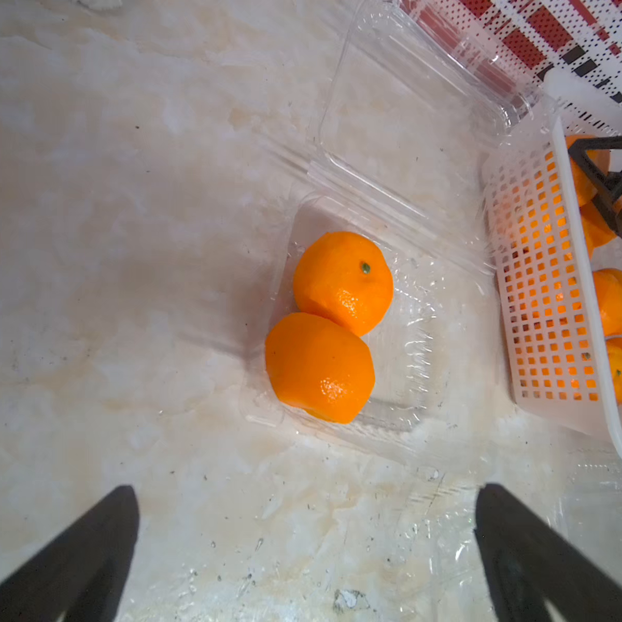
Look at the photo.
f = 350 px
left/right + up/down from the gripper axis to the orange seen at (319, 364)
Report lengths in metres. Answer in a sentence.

Aligning the claw with the orange seen at (319, 364) in the tool frame takes 0.008 metres to the right and 0.035 metres down.

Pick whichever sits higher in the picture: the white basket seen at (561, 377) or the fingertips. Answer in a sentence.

The white basket seen at (561, 377) is higher in the picture.

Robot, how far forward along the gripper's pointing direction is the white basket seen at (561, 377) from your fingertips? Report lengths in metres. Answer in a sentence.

Counting only the direction the gripper points, the white basket seen at (561, 377) is ahead of the jaw tips by 0.191 metres.

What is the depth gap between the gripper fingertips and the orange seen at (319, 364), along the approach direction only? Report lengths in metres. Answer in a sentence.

Depth-wise, along the approach, the orange seen at (319, 364) lies in front of the fingers by 0.111 metres.

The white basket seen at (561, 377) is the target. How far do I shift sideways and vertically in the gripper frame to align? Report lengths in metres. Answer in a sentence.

To center the white basket seen at (561, 377) on the tool axis, the gripper moves 0.229 metres to the right and 0.106 metres down.

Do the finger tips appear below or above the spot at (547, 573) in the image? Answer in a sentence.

In the image, the finger tips are above the spot at (547, 573).

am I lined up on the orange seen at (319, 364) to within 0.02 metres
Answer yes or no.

No.

